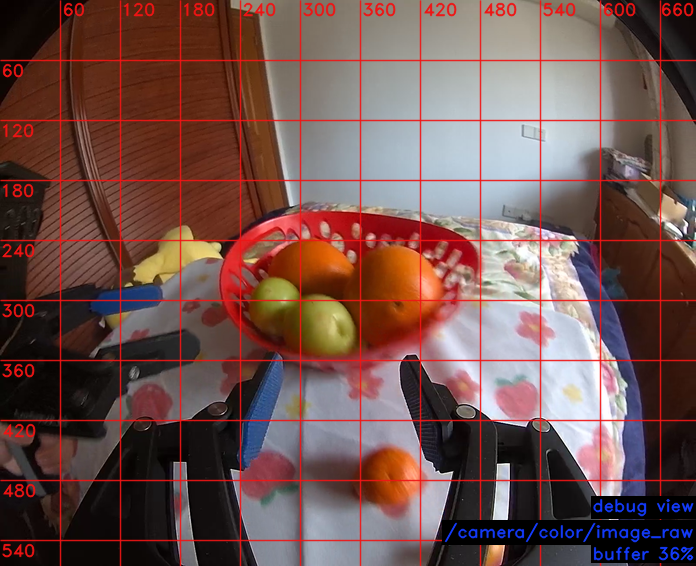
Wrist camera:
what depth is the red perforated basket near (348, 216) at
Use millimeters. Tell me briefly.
Around 344 mm.

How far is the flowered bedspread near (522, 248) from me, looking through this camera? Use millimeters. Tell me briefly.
Maybe 876 mm.

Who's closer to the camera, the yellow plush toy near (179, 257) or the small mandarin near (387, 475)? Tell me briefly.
The small mandarin is closest.

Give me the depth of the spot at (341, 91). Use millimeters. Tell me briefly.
The depth is 1568 mm.

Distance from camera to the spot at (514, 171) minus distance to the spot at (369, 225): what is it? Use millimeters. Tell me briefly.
It's 1080 mm farther away.

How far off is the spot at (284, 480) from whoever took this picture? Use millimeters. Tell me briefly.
Depth: 171 mm.

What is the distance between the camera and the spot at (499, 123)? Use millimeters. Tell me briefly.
The camera is 1278 mm from the spot at (499, 123).

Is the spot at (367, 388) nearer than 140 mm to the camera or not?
Nope

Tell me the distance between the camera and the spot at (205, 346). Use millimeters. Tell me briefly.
Looks like 299 mm.

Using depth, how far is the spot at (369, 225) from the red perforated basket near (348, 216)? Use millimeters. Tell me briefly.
It's about 30 mm.

